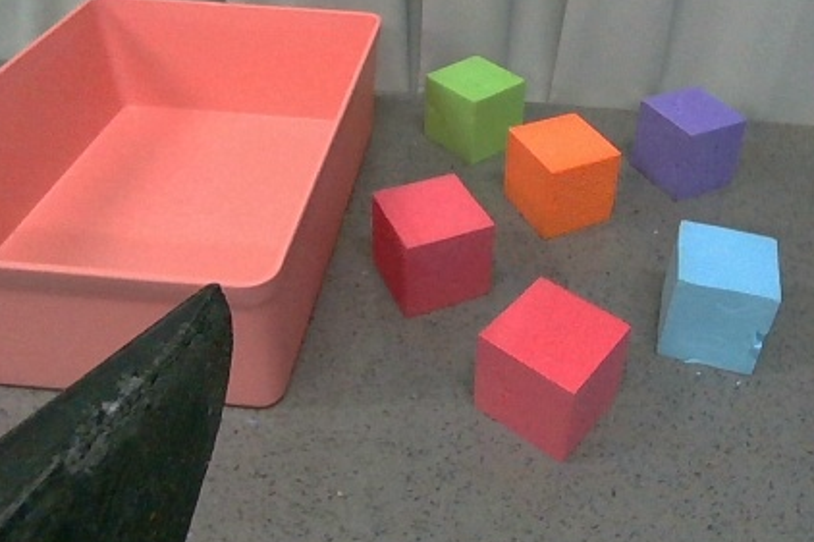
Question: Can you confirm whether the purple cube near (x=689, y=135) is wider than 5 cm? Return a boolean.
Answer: True

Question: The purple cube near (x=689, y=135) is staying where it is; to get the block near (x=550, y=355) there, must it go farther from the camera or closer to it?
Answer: farther

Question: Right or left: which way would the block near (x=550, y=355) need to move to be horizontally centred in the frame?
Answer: left

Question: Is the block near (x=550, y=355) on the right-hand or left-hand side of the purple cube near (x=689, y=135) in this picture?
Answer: left

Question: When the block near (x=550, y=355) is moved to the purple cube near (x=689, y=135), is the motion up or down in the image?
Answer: up

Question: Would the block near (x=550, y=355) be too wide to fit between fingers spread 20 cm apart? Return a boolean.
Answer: False

